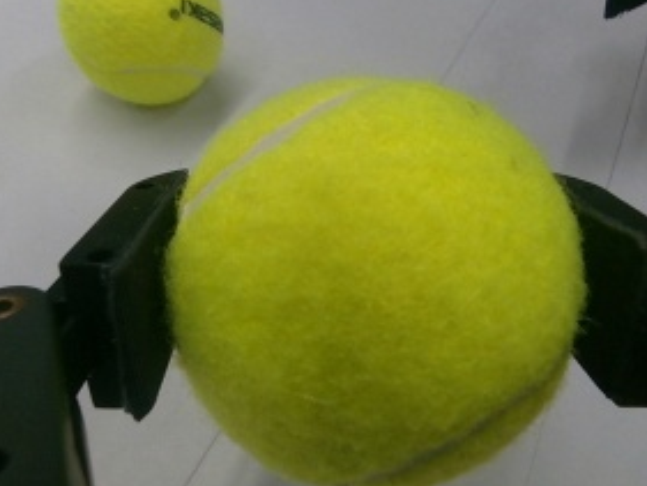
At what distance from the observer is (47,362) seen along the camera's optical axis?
0.205 ft

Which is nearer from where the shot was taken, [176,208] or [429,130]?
[429,130]

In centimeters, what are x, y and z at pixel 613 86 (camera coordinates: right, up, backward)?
(16.0, 8.6, -27.4)

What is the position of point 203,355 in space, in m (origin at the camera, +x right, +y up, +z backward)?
(-0.020, -0.018, -0.081)

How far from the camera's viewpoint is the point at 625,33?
0.999 ft

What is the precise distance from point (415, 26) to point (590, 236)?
23.2 cm

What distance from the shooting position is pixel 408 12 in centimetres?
29.7

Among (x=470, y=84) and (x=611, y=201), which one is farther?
(x=470, y=84)

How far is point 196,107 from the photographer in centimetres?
23.6

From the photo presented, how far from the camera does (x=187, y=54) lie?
7.93 inches

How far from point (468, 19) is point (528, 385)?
0.909 ft

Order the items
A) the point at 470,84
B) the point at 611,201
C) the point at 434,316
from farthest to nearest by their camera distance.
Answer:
the point at 470,84, the point at 611,201, the point at 434,316

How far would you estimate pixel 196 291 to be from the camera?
80 mm

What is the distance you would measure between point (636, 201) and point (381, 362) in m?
0.209

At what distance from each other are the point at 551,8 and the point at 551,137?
0.395ft

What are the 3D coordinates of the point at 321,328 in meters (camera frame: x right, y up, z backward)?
(0.000, -0.012, -0.072)

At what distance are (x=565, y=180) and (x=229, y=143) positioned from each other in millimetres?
72

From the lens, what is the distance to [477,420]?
0.243ft

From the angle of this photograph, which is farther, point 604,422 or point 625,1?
point 625,1

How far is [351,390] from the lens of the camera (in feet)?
0.237

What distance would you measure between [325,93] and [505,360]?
0.050 metres

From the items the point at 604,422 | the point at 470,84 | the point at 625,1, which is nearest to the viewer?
the point at 604,422

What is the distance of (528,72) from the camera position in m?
0.275
